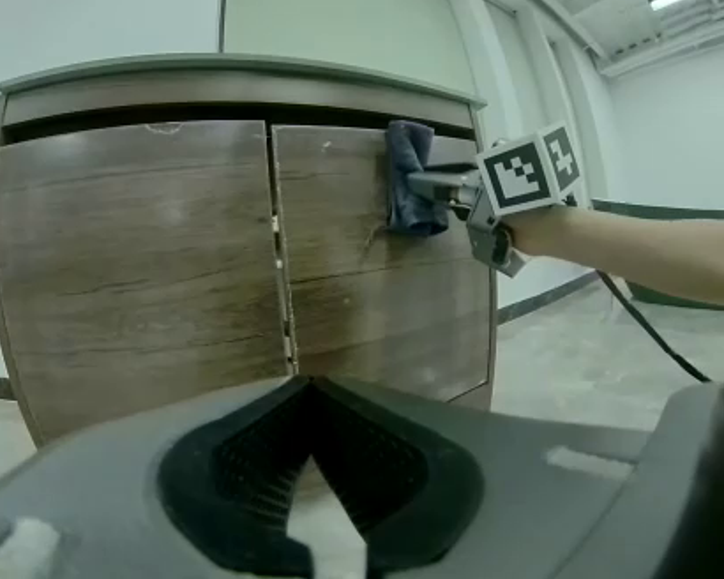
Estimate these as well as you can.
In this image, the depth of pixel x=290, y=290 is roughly 12.1in.
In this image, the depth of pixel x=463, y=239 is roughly 16.9in.
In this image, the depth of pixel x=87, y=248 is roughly 7.4in.
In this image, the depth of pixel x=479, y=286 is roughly 18.1in.
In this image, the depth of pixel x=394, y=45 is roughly 42.1in.
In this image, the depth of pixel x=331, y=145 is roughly 12.0in.
